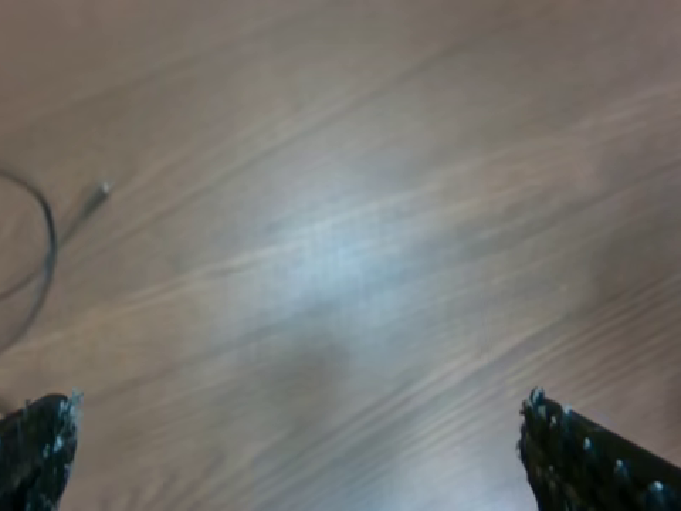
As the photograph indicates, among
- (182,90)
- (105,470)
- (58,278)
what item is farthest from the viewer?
(182,90)

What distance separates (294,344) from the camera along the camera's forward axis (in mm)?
423

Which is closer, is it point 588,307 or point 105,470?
point 105,470

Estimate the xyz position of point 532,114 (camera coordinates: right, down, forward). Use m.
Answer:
(0.190, -0.140, 0.474)

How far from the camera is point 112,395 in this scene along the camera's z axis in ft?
1.329

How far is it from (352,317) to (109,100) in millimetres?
330

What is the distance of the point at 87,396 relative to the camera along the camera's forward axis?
0.404m

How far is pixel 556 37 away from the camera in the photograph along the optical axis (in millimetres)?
490

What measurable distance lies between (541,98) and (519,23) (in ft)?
0.281

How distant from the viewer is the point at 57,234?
1.401 ft

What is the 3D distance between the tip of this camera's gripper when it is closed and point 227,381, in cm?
34.2

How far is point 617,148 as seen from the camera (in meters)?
0.472

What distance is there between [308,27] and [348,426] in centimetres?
39.8

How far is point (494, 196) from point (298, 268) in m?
0.201

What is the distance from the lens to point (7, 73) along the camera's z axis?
0.453 meters

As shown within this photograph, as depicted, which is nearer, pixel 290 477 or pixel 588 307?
pixel 290 477

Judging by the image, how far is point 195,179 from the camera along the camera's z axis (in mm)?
444

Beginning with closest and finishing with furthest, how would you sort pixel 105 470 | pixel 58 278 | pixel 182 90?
pixel 105 470 → pixel 58 278 → pixel 182 90

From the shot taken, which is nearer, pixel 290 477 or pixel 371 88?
pixel 290 477

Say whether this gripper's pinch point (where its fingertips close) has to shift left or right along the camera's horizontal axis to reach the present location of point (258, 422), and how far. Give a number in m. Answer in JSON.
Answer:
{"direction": "left", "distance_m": 0.065}

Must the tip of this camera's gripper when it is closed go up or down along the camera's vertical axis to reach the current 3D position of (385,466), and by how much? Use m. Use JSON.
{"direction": "down", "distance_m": 0.152}

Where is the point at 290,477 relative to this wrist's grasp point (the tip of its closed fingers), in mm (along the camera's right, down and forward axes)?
(-36, 162, 309)

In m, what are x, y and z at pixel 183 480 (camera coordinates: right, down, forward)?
(-0.140, 0.200, 0.397)

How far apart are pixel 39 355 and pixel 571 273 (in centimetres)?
50.5

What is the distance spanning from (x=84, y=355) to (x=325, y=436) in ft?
0.772

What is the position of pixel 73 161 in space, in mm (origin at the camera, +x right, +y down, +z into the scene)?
(-269, -95, 441)

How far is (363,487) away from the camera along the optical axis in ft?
1.331
